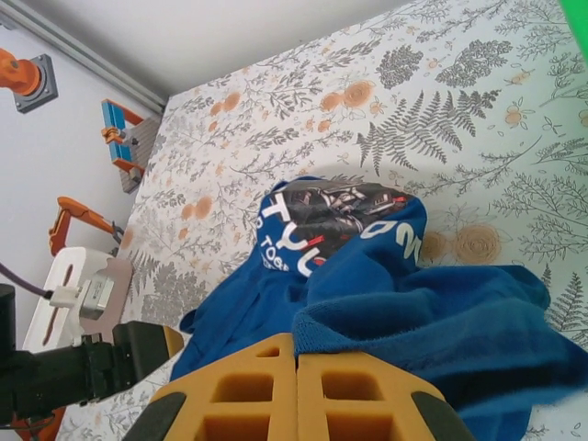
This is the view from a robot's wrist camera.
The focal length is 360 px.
The distance from the camera to the spot at (164, 185) is 681 mm.
From the lens, the spot at (77, 107) is about 721 mm away.
The spot at (534, 221) appears at a camera distance of 302 mm.
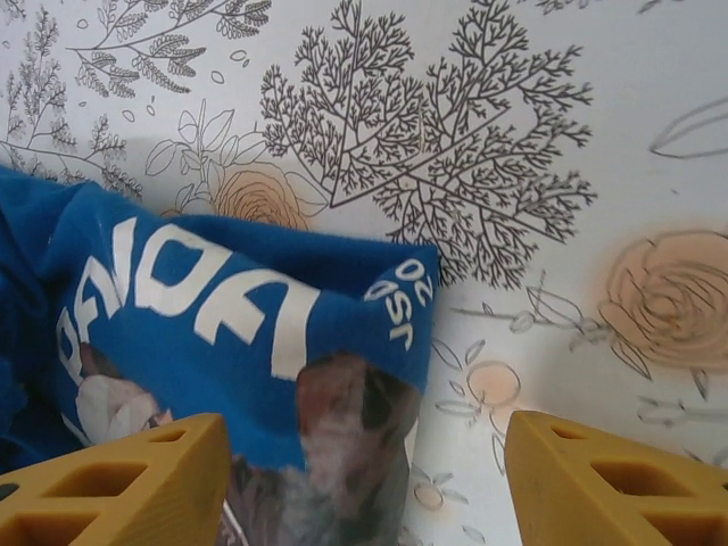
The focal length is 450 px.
The distance from the camera to the spot at (493, 383) is 105 mm.
From the lens, the spot at (84, 137) is about 173 mm away.
The spot at (693, 279) appears at a camera distance of 79 mm.
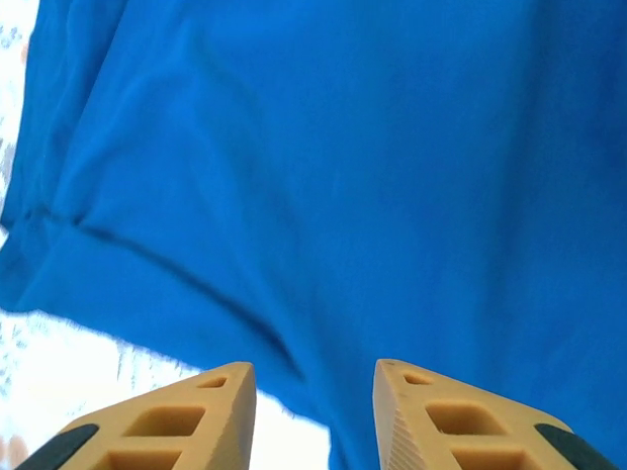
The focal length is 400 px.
The distance from the camera to the spot at (621, 223) is 162 mm.
From the lens, the spot at (337, 106) is about 219 mm away.
The spot at (355, 145) appears at a camera distance of 213 mm.
